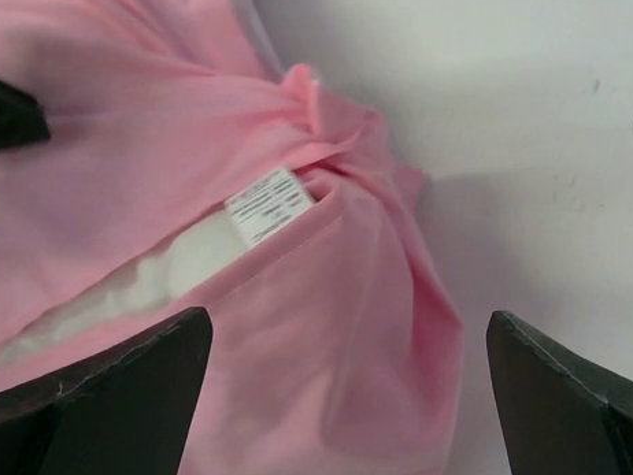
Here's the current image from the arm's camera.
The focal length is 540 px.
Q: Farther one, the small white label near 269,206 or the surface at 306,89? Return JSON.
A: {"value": "surface at 306,89"}
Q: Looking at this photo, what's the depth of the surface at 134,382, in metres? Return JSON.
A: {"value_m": 0.105}
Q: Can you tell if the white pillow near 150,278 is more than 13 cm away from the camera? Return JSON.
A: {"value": true}
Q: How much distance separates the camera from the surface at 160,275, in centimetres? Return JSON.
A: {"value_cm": 24.4}
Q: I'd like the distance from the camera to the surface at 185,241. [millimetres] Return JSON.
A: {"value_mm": 241}
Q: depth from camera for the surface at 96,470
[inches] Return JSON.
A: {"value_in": 3.6}
